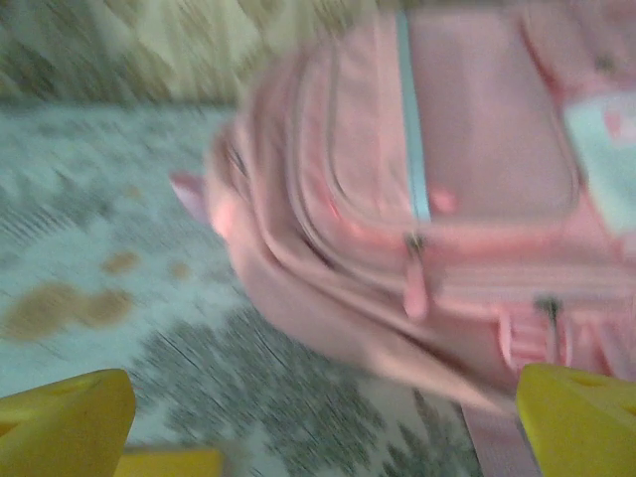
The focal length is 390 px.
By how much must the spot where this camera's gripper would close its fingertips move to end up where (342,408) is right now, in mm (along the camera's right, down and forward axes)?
(10, 54, 110)

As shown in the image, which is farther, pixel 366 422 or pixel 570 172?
pixel 570 172

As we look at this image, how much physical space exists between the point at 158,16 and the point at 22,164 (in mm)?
203

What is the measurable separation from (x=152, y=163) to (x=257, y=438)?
268 mm

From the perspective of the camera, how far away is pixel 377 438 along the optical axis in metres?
0.193

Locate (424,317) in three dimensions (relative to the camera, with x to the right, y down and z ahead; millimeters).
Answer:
(53, 41, 199)

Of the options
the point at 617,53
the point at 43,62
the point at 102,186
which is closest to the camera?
the point at 617,53

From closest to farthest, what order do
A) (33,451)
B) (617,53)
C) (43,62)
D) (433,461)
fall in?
(33,451), (433,461), (617,53), (43,62)

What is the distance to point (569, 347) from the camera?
18.9 cm

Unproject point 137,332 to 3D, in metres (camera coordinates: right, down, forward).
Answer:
(-0.112, 0.058, 0.235)

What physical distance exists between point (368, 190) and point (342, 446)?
0.135 m

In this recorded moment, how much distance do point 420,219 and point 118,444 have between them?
16.6cm

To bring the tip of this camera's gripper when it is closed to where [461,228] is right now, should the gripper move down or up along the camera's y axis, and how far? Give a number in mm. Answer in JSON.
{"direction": "up", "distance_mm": 41}

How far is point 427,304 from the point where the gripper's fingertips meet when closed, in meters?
0.119

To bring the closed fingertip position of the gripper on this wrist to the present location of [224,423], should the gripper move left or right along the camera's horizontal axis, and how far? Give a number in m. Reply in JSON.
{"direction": "left", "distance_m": 0.051}

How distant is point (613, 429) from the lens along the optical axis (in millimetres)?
65

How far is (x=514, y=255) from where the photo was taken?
207 millimetres

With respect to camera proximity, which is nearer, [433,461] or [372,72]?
[433,461]

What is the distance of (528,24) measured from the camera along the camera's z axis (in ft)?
1.007

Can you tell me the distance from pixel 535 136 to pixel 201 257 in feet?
0.773

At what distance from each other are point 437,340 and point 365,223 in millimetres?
73

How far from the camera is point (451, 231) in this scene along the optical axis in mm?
206

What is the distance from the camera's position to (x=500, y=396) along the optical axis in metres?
0.191

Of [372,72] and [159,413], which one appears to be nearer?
[159,413]

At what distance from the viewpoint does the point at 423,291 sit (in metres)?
0.199

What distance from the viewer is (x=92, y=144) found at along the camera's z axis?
1.252 feet

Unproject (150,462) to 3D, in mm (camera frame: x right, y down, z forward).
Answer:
(-77, 102, 174)
